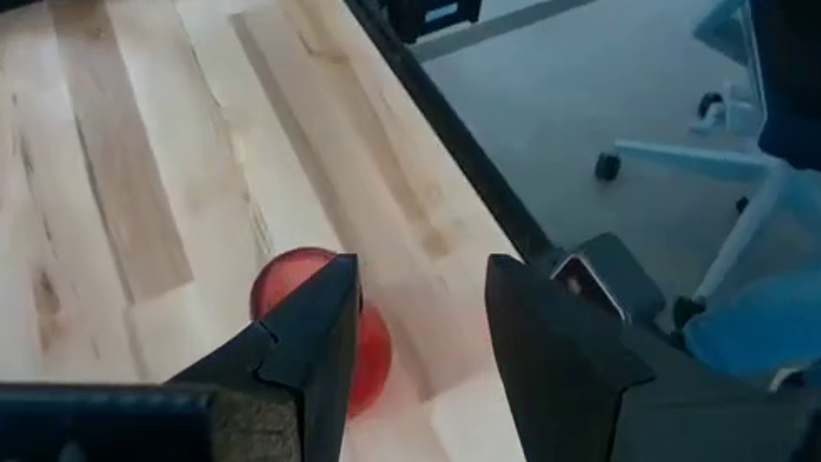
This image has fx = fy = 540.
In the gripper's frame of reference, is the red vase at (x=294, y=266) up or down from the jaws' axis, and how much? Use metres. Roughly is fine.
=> 0.05 down
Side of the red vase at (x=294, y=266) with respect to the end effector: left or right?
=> left
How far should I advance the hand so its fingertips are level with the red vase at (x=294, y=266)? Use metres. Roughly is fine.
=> 0.10
